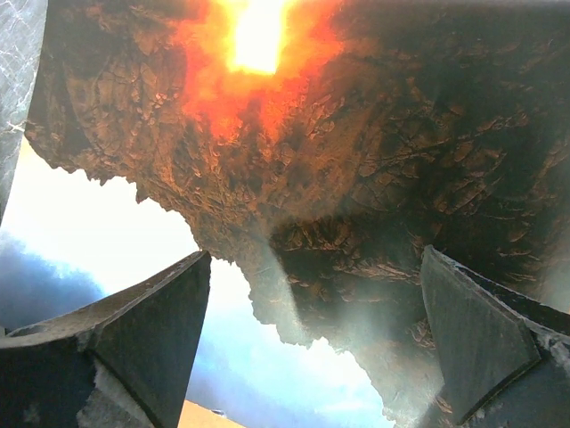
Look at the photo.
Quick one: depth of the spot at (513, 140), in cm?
13.6 cm
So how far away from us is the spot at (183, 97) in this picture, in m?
0.204 m
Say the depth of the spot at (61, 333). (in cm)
7.5 cm
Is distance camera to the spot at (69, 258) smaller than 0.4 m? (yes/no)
Yes
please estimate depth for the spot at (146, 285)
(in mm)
110 mm
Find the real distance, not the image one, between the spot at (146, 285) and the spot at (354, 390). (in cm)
10.6 cm
